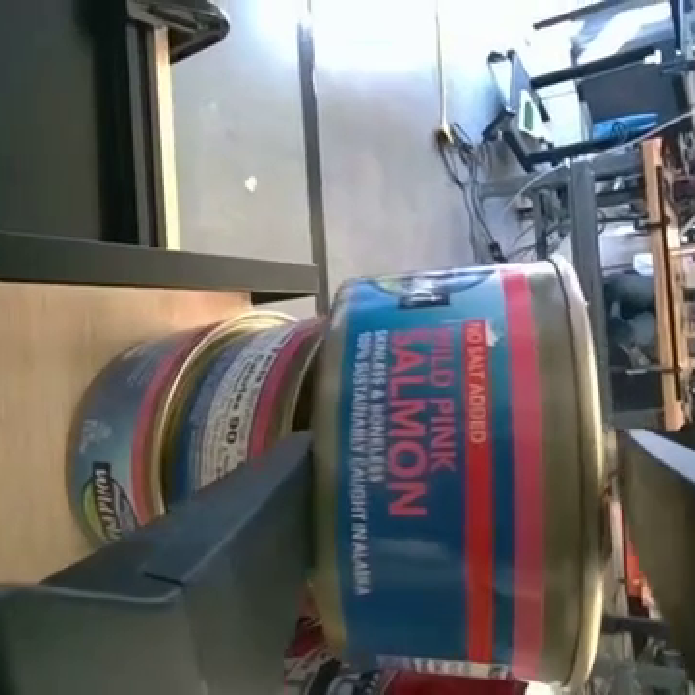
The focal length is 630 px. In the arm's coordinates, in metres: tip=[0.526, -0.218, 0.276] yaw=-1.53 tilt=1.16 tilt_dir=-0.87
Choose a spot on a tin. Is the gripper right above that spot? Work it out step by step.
Tin: pixel (460, 520)
Where the gripper would land: (476, 455)
Offset right in the picture ≈ -0.009 m
Offset up in the picture ≈ -0.011 m
Picture right, in the arm's axes = (cos(yaw), sin(yaw)) = (cos(-1.53), sin(-1.53)) = (0.041, -0.999)
Picture up, in the arm's axes = (-sin(yaw), cos(yaw)) = (0.999, 0.041)
Move = offset right × picture right + offset up × picture up = -0.009 × (0.041, -0.999) + (-0.011) × (0.999, 0.041) = (-0.011, 0.009) m
Target = tip + move = (0.526, -0.218) + (-0.011, 0.009) = (0.515, -0.209) m
Length of the move = √((-0.011)² + 0.009²) = 0.014 m
Lined up (within 0.02 m)? 0.014 < 0.02, so yes
